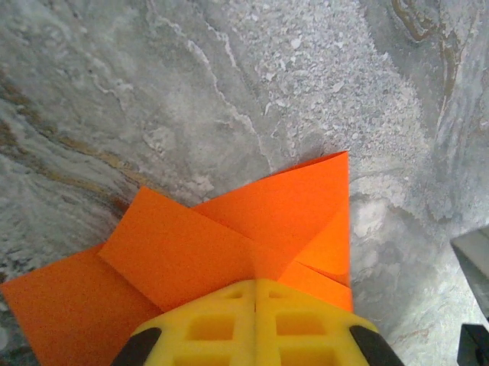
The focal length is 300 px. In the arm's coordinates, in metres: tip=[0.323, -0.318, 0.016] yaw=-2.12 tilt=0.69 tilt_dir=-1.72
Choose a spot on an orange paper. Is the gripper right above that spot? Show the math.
Orange paper: pixel (77, 310)
Spot straight below the gripper: (249, 294)
Gap right in the picture ≈ -0.047 m
Gap up in the picture ≈ 0.013 m (measured in the arm's xy plane; from this camera angle, the point appears below the landing spot)
Picture right, in the arm's axes = (cos(yaw), sin(yaw)) = (cos(-2.12), sin(-2.12)) = (-0.522, -0.853)
Picture up, in the arm's axes = (-sin(yaw), cos(yaw)) = (0.853, -0.522)
Move = gap right × picture right + gap up × picture up = -0.047 × (-0.522, -0.853) + 0.013 × (0.853, -0.522) = (0.036, 0.033) m
New position = tip + move = (0.323, -0.318) + (0.036, 0.033) = (0.359, -0.285) m
Distance to move = √(0.036² + 0.033²) = 0.049 m
Lined up (within 0.02 m)? 0.049 ≥ 0.02, so no
